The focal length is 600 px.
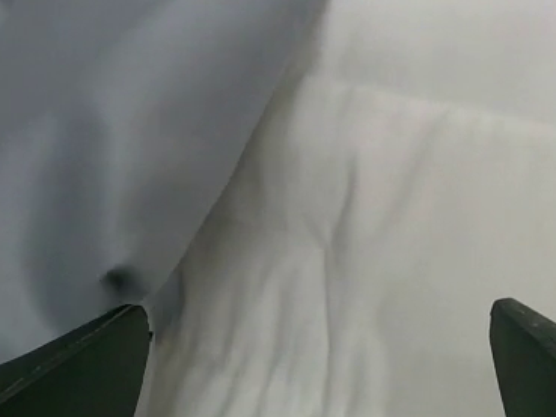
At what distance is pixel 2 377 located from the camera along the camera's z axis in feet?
0.329

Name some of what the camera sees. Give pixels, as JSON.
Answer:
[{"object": "pillowcase", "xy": [65, 128]}, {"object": "pillow", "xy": [457, 217]}]

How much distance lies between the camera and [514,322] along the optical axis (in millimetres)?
124

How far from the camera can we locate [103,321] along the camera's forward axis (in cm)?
13.3

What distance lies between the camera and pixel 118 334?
132mm

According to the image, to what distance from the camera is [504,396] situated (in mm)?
133

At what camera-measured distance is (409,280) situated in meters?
0.250

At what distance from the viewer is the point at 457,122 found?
0.269 meters
